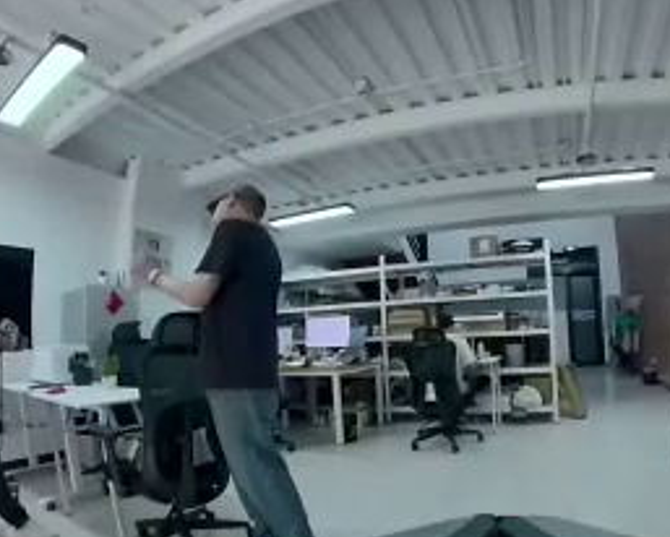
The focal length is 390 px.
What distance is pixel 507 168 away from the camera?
14.403 feet

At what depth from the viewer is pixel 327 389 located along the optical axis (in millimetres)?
5236

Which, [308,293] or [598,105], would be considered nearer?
[598,105]

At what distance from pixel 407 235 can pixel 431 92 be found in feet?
8.549

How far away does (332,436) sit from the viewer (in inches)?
166.87

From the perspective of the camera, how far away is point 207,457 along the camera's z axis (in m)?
1.785

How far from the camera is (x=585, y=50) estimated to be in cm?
227.7

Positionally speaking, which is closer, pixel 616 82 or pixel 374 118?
pixel 616 82

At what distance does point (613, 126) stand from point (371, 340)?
3.700 meters

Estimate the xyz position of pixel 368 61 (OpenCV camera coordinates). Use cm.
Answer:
(17.1, -151.1, 282.2)

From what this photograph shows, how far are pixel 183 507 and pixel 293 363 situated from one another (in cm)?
291.1

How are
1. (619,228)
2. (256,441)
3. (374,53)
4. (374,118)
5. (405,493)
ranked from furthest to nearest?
(619,228), (374,118), (374,53), (405,493), (256,441)

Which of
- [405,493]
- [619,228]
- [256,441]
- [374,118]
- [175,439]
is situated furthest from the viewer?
[619,228]

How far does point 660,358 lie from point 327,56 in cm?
583.6

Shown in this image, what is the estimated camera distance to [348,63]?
286.7 centimetres

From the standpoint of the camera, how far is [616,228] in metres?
4.775

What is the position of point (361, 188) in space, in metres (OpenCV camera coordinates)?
(0.321, -1.063, 5.405)

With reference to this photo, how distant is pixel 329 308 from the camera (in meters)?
5.327

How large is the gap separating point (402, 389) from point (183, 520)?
346.3 centimetres

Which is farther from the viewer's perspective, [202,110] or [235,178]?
[235,178]

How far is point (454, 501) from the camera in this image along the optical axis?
6.902ft

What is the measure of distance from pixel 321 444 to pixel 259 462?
257.0cm

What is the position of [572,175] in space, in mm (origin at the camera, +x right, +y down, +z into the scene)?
(2261, -990, 3414)
